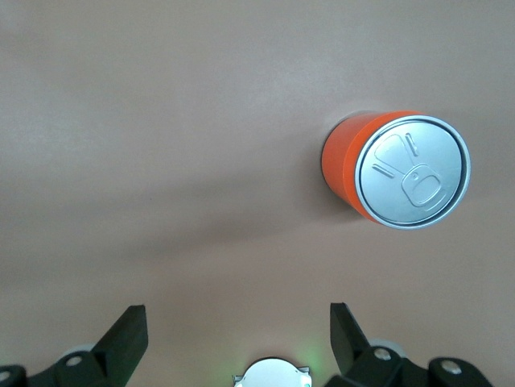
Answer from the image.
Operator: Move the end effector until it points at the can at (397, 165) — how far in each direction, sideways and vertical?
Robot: Right by 20.6cm; up by 6.9cm.
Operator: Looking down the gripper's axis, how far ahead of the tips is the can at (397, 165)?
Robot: 27.6cm.
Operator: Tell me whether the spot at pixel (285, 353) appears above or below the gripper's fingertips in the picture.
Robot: Below.
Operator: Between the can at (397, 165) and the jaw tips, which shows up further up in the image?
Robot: The can at (397, 165).
